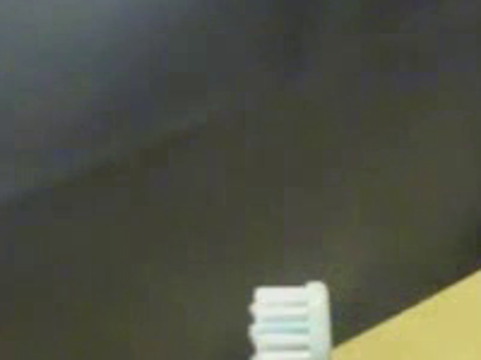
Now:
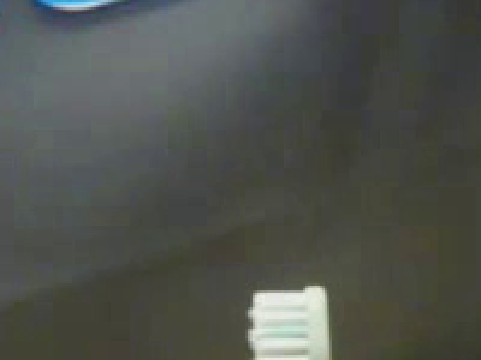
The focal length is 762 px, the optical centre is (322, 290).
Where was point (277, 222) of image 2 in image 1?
[234, 119]
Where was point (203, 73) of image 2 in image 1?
out of view
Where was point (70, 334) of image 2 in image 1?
[36, 242]
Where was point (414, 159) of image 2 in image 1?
[364, 55]
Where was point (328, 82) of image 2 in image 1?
out of view
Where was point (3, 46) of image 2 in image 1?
out of view
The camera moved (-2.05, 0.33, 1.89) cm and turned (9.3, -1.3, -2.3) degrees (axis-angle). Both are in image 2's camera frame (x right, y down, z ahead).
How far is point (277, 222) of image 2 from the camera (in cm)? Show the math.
Same point in image 1: (234, 119)
Lens distortion: too large to triangulate
Depth ~ 59.6 cm
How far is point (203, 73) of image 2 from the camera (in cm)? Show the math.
Same point in image 1: out of view, so can't triangulate
Depth ~ 55.6 cm
